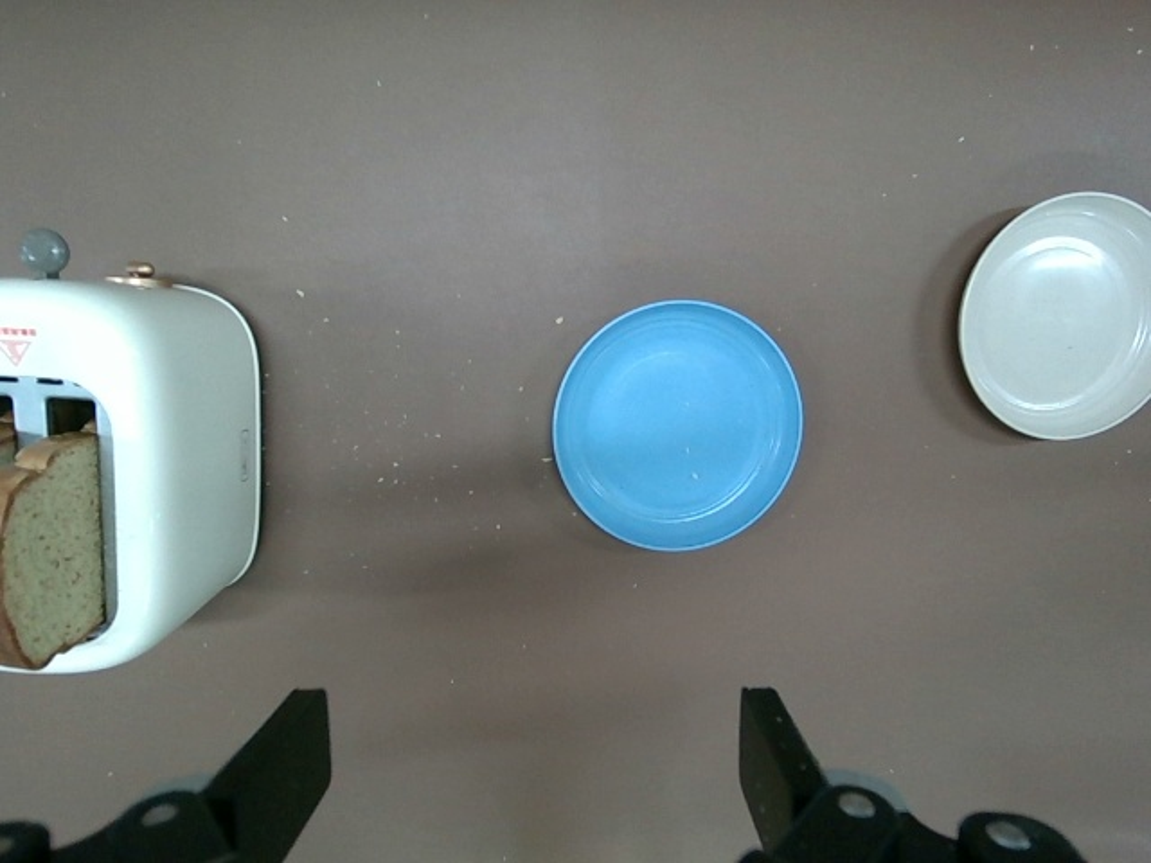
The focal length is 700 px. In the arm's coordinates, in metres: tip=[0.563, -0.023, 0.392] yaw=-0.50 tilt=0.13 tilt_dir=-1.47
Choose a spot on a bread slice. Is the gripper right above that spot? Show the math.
Bread slice: at (49, 493)
Where the gripper would land: (530, 420)
Gap right in the picture: about -0.238 m
Gap up in the picture: about 0.006 m, ignoring height (the point only appears below the landing spot because of the viewpoint)
Picture right, in the arm's axes = (cos(yaw), sin(yaw)) = (cos(-0.50), sin(-0.50)) = (0.878, -0.479)
Picture up, in the arm's axes = (-sin(yaw), cos(yaw)) = (0.479, 0.878)
Move = gap right * picture right + gap up * picture up = -0.238 * (0.878, -0.479) + 0.006 * (0.479, 0.878) = (-0.206, 0.119) m
New position = tip + move = (0.563, -0.023) + (-0.206, 0.119) = (0.357, 0.096) m
Distance to move = sqrt((-0.206)^2 + 0.119^2) = 0.238 m
Lined up (within 0.02 m)? 0.238 >= 0.02, so no
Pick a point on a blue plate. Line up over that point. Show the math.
Blue plate: at (677, 423)
Where the gripper would land: (530, 420)
Gap right in the picture: about 0.118 m
Gap up in the picture: about -0.006 m
Picture right, in the arm's axes = (cos(yaw), sin(yaw)) = (cos(-0.50), sin(-0.50)) = (0.878, -0.479)
Picture up, in the arm's axes = (-sin(yaw), cos(yaw)) = (0.479, 0.878)
Move = gap right * picture right + gap up * picture up = 0.118 * (0.878, -0.479) + (-0.006) * (0.479, 0.878) = (0.101, -0.062) m
New position = tip + move = (0.563, -0.023) + (0.101, -0.062) = (0.664, -0.085) m
Distance to move = sqrt(0.101^2 + (-0.062)^2) = 0.119 m
Lined up before the move (within 0.02 m)? 0.119 >= 0.02, so no
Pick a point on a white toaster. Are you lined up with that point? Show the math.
White toaster: at (146, 355)
Where the gripper would land: (530, 420)
Gap right in the picture: about -0.207 m
Gap up in the picture: about 0.069 m
Picture right, in the arm's axes = (cos(yaw), sin(yaw)) = (cos(-0.50), sin(-0.50)) = (0.878, -0.479)
Picture up, in the arm's axes = (-sin(yaw), cos(yaw)) = (0.479, 0.878)
Move = gap right * picture right + gap up * picture up = -0.207 * (0.878, -0.479) + 0.069 * (0.479, 0.878) = (-0.149, 0.160) m
New position = tip + move = (0.563, -0.023) + (-0.149, 0.160) = (0.414, 0.137) m
Distance to move = sqrt((-0.149)^2 + 0.160^2) = 0.219 m
Lined up (within 0.02 m)? 0.219 >= 0.02, so no
